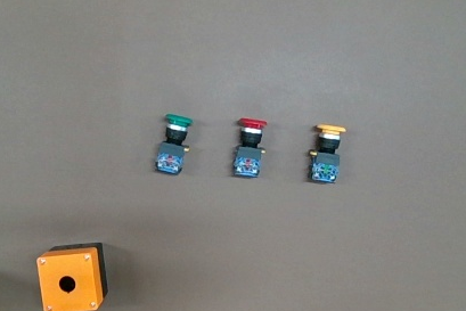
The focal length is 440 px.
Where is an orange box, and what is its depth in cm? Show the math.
Position in the image: (71, 270)
Opposite edges: (40, 282), (104, 275)
Span in pixels = √((104 − 40)² + (282 − 275)²) = 64 px
Actual span ≈ 8.3 cm
Depth = focal length × actual span / span in pixels = 440 × 8.3 / 64 = 57.1 cm
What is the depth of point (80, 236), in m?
0.64
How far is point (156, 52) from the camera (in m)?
0.61
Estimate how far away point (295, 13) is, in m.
0.61
